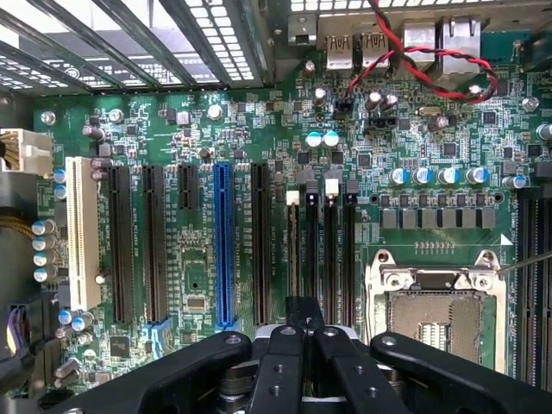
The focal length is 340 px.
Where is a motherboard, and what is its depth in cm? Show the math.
Position in the image: (202, 207)
Endpoints: (42, 222), (517, 205)
Span in pixels = sqrt((517 - 42)**2 + (222 - 205)**2) = 475 px
Actual span ~ 26.9 cm
Distance from the camera = focal length * actual span / span in pixels = 340 * 26.9 / 475 = 19.3 cm
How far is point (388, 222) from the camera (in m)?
0.184
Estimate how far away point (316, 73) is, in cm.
18.7
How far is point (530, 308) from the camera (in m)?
0.181
